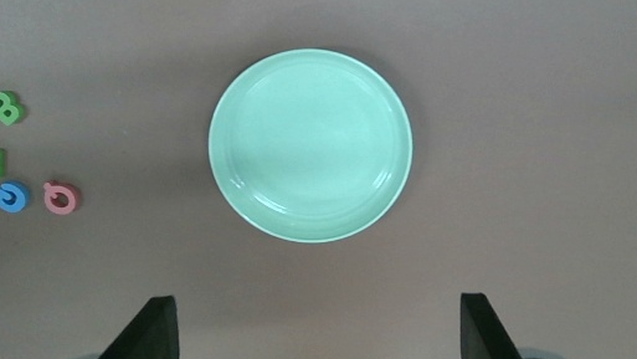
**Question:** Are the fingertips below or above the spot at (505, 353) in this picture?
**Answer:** above

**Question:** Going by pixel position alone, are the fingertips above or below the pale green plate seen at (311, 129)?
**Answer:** below

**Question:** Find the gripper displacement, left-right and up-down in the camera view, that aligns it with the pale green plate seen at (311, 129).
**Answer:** 1.0 inches to the left, 0.8 inches up

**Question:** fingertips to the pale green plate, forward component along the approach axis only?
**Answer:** approximately 12.9 inches

